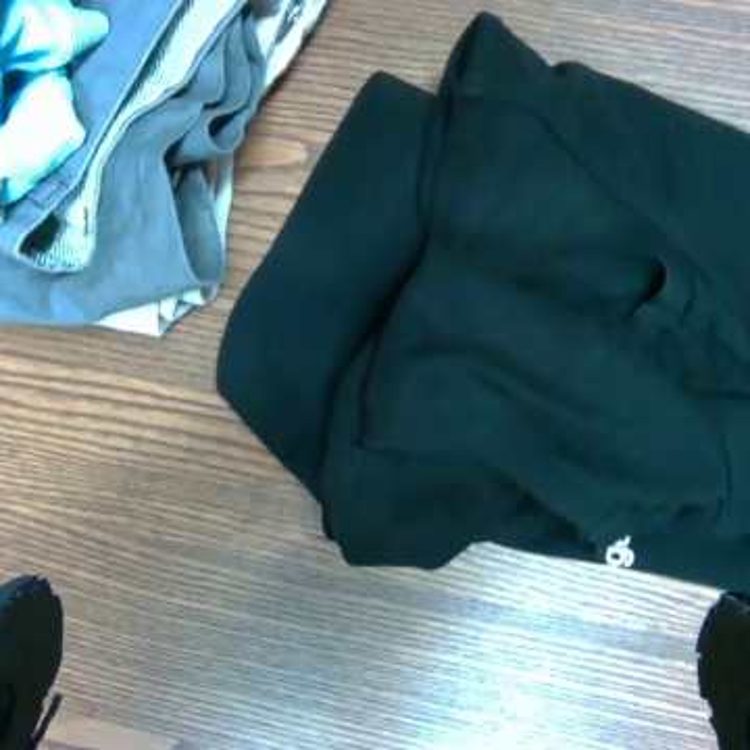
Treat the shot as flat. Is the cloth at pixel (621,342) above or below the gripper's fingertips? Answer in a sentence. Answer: In the shot, the cloth at pixel (621,342) is above the gripper's fingertips.
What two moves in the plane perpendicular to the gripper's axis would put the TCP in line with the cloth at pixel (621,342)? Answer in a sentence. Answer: Go 0.105 m to the right and 0.046 m down.
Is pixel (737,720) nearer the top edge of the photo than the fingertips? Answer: No.
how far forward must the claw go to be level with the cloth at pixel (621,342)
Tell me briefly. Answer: Something like 0.205 m.
